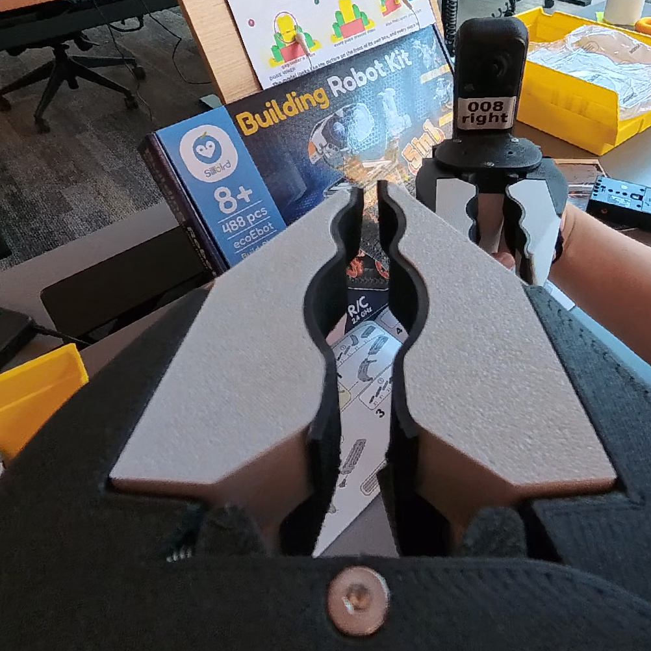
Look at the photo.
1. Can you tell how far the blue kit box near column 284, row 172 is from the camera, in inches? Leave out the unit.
17.1
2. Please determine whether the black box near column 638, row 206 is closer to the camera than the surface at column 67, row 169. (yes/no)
Yes.
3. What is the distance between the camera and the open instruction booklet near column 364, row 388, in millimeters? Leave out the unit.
464
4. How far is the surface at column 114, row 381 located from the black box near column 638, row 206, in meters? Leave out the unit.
0.633
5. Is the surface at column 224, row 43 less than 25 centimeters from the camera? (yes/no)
No.
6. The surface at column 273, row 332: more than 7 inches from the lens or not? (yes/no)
No.
